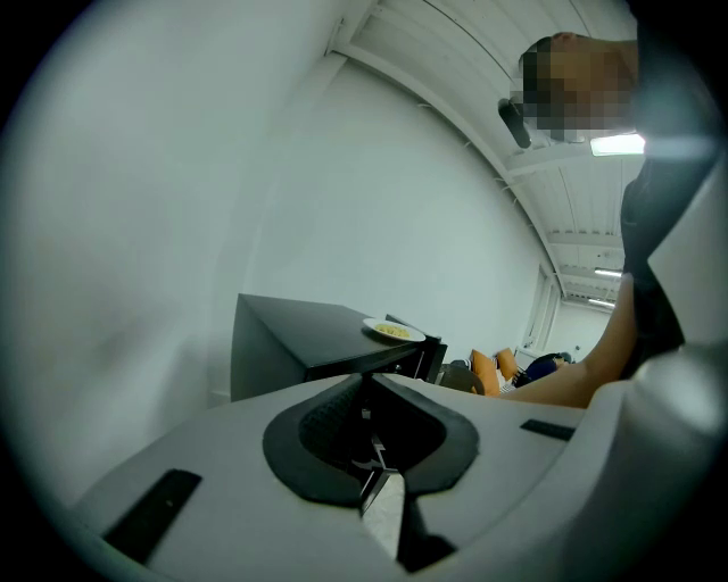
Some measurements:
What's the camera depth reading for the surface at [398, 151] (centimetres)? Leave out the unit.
96.9
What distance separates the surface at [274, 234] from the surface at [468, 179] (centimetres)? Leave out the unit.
165.8
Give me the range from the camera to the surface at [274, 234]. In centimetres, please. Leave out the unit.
76.1
